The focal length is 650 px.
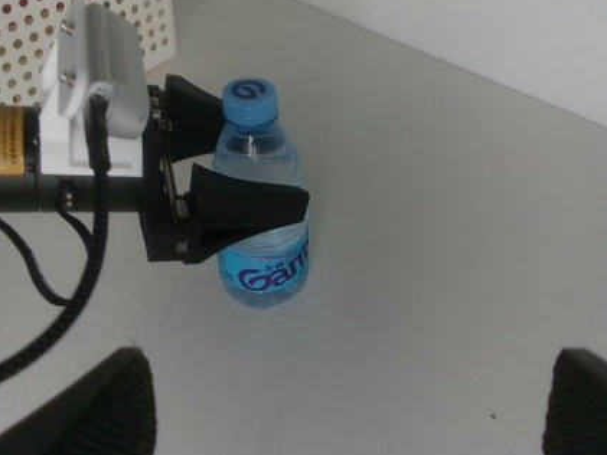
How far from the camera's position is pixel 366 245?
0.517m

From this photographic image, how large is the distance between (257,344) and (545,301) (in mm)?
212

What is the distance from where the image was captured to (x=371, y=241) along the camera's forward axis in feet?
1.705

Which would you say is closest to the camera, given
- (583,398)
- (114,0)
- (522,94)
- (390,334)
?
(583,398)

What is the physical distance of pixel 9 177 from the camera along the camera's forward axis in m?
0.317

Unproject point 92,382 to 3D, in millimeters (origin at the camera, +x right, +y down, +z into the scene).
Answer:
(-32, 24, 101)

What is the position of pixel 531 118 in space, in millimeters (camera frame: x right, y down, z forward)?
(227, -108, 647)

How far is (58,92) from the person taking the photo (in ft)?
0.954

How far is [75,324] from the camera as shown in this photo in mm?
458

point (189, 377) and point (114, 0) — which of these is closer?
point (189, 377)

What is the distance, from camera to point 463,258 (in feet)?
1.664

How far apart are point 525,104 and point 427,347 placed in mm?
336

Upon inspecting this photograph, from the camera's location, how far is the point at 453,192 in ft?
1.855

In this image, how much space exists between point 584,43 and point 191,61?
0.404m

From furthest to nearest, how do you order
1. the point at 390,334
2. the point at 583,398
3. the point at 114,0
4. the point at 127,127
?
the point at 114,0 > the point at 390,334 > the point at 127,127 > the point at 583,398

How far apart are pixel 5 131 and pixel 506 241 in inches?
14.69

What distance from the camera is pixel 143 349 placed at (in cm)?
44.2

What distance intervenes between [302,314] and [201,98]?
0.167 m

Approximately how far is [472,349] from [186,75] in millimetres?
429

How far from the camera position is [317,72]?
71.0 cm

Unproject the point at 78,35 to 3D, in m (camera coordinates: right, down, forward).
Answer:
(-0.099, -0.085, 0.288)

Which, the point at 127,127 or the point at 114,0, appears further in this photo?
the point at 114,0

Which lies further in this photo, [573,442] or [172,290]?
[172,290]
